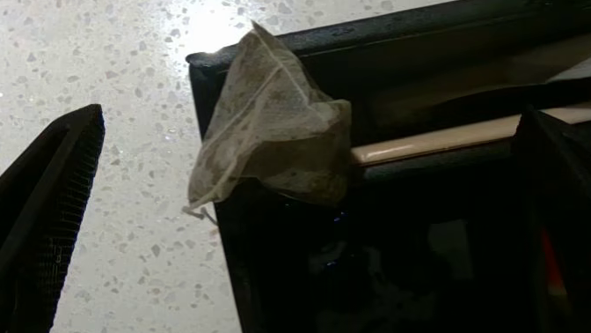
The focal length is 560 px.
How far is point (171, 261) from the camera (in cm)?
23.7
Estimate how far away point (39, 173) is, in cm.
9.7
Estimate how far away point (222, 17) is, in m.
0.237
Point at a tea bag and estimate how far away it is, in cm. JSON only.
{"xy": [277, 136], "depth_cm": 12.3}
